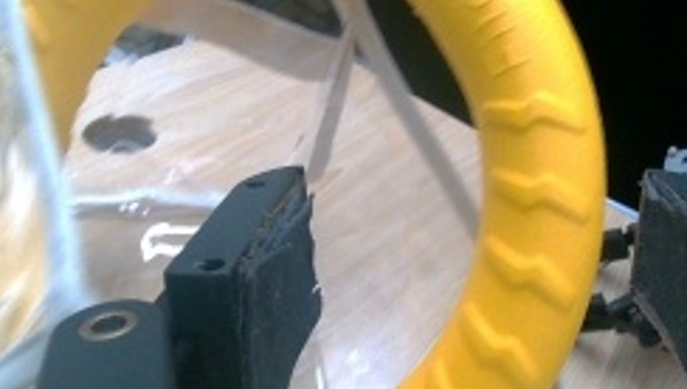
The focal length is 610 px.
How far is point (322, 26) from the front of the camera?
1.076ft

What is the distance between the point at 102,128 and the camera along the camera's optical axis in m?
0.49

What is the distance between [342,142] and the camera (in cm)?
53.2

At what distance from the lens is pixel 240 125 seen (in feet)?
1.72

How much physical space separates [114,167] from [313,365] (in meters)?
0.21

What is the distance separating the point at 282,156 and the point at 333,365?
201 millimetres

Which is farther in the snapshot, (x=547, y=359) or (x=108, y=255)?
(x=108, y=255)

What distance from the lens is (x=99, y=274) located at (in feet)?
1.25

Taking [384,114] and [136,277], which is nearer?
[136,277]

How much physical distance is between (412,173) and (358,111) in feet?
0.32

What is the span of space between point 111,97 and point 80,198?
12.6 cm

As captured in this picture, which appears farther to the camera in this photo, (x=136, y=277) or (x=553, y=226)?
(x=136, y=277)

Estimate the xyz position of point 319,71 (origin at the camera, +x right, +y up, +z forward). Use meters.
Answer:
(-0.012, 0.066, 0.342)

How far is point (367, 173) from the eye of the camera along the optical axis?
505 millimetres

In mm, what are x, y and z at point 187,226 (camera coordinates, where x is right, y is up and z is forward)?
(-101, -22, 423)

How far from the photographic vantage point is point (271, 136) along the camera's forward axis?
520 millimetres

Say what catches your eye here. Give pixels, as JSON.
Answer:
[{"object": "ring", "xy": [516, 150]}]

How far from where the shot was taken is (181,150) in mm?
485
